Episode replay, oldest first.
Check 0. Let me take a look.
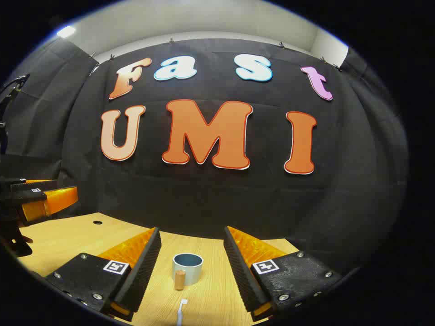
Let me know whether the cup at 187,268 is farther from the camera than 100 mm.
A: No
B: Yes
B: Yes
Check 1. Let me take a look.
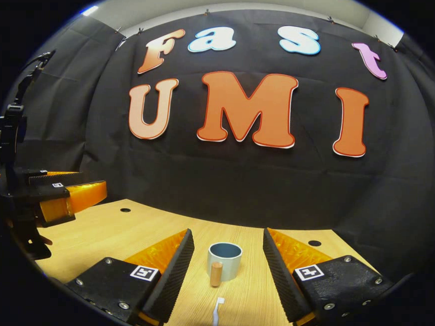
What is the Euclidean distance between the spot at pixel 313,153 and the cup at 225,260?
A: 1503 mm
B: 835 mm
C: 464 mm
C: 464 mm
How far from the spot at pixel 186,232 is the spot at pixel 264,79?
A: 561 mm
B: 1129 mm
A: 561 mm
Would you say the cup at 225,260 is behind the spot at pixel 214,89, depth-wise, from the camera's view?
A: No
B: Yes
A: No
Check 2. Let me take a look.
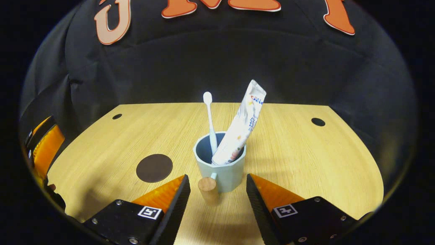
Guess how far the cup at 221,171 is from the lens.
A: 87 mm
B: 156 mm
B: 156 mm
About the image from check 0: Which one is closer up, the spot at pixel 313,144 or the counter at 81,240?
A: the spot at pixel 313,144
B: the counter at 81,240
B: the counter at 81,240
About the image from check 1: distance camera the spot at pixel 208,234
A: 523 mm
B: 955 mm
A: 523 mm
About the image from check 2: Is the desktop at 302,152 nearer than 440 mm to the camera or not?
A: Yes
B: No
A: Yes
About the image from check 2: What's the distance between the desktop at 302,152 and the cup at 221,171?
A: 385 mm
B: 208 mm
B: 208 mm
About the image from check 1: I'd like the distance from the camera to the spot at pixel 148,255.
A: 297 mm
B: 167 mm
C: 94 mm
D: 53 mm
C: 94 mm
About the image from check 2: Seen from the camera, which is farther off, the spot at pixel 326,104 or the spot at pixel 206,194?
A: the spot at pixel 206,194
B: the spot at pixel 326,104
B: the spot at pixel 326,104
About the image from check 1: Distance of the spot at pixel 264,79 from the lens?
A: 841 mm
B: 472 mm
B: 472 mm
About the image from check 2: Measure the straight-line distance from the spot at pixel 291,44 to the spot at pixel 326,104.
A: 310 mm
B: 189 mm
A: 310 mm
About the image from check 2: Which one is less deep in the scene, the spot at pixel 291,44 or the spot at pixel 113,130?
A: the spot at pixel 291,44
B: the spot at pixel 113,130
A: the spot at pixel 291,44
